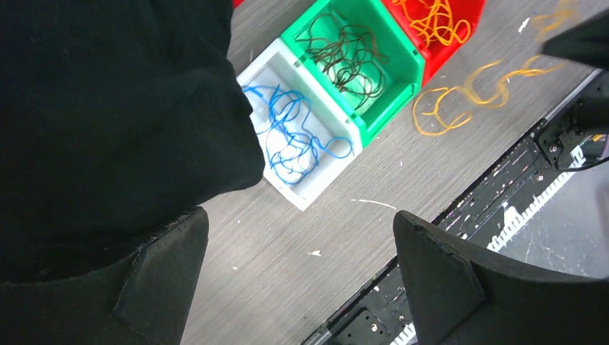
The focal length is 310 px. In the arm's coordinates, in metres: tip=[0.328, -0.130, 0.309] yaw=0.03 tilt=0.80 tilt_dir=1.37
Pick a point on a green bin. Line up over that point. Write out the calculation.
Green bin: at (364, 14)
Where the gripper would land: (254, 166)
Offset right in the picture: about 0.135 m
Offset up in the picture: about 0.191 m
Picture right, in the arm's axes = (cos(yaw), sin(yaw)) = (cos(0.03), sin(0.03)) = (1.000, 0.030)
Picture up, in the arm's axes = (-sin(yaw), cos(yaw)) = (-0.030, 1.000)
Move = offset right * picture right + offset up * picture up = 0.135 * (1.000, 0.030) + 0.191 * (-0.030, 1.000) = (0.129, 0.195) m
Goal = tip + move = (0.328, -0.130) + (0.129, 0.195) = (0.457, 0.065) m
Length of the move = sqrt(0.129^2 + 0.195^2) = 0.234 m
Lined up already (within 0.02 m)? 0.234 >= 0.02, so no
